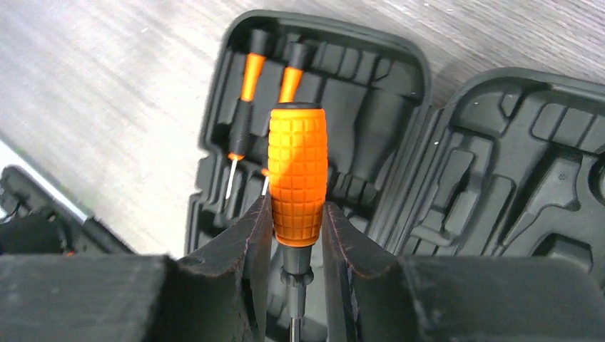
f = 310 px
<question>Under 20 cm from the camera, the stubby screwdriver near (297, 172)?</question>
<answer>yes</answer>
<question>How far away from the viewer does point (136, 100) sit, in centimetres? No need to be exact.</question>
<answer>29 cm</answer>
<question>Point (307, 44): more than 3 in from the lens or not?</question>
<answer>yes</answer>
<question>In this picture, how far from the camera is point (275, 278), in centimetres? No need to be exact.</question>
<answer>26 cm</answer>
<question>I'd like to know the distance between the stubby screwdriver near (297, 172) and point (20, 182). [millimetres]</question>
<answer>419 mm</answer>
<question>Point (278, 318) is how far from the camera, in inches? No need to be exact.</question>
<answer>11 in</answer>
